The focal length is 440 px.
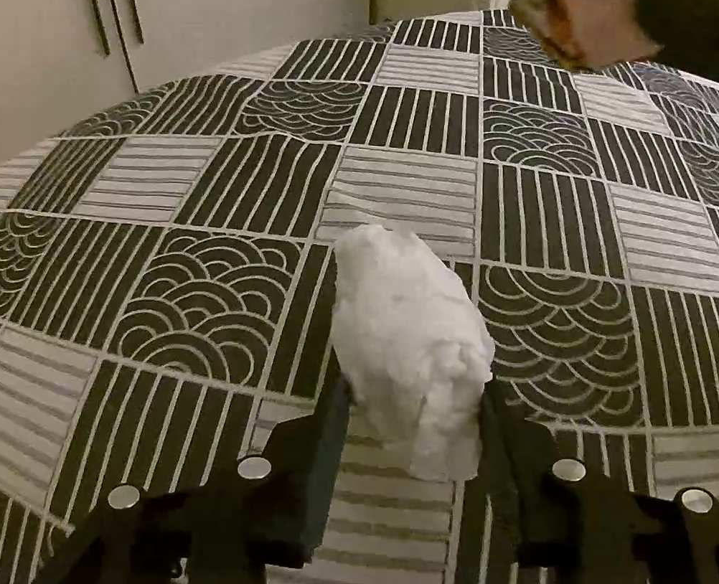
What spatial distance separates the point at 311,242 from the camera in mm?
197

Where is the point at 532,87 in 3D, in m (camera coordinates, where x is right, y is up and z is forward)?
(0.124, 0.150, 0.281)

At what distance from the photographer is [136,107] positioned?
278 mm

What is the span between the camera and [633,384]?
0.496 feet

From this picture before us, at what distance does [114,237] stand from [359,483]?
0.556 ft

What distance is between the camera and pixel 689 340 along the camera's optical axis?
16.0cm

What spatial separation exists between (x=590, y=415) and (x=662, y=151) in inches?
8.34

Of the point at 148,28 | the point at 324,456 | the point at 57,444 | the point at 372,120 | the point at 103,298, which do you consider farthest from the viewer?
the point at 148,28

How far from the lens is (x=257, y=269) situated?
18.9cm

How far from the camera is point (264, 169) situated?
0.23m

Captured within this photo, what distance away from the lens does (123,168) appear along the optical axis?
0.24m

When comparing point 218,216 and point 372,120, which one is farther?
point 372,120

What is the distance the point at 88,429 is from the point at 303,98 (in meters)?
0.23

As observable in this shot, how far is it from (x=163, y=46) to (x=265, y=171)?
0.63 m

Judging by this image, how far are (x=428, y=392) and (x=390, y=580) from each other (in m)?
0.07

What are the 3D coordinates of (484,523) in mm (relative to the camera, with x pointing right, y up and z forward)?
(39, -77, 127)

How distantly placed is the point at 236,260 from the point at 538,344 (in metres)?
0.13

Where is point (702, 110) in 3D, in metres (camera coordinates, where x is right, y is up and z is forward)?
(0.307, 0.164, 0.285)

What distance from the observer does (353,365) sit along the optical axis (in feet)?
0.39

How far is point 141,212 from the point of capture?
0.21m

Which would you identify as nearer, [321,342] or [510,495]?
[510,495]

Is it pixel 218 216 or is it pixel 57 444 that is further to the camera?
pixel 218 216

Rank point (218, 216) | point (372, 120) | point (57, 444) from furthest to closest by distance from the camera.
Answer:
point (372, 120) → point (218, 216) → point (57, 444)
